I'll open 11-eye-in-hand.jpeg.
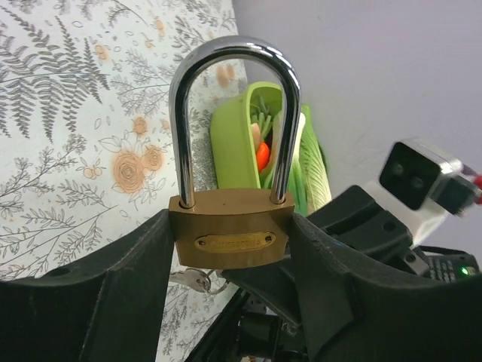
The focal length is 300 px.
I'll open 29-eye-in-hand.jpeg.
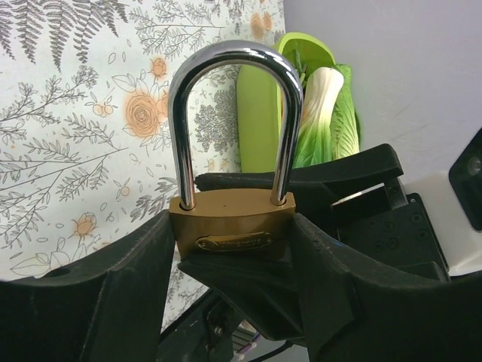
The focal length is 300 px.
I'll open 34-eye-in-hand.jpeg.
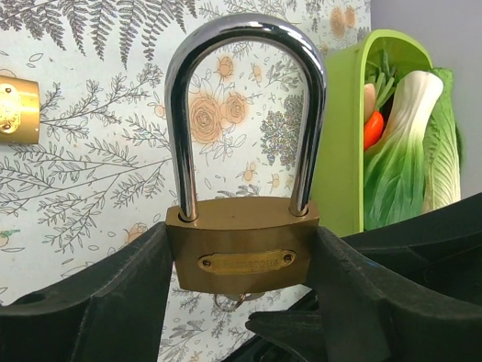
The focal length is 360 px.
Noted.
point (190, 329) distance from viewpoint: 319 millimeters.
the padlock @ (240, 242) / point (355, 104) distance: 291 millimeters.
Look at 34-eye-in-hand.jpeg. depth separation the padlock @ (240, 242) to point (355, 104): 245 millimeters.
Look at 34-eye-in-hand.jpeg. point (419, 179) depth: 415 millimeters.
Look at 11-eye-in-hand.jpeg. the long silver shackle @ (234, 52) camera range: 87 millimeters.
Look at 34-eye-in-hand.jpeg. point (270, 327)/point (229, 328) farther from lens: Point (229, 328).
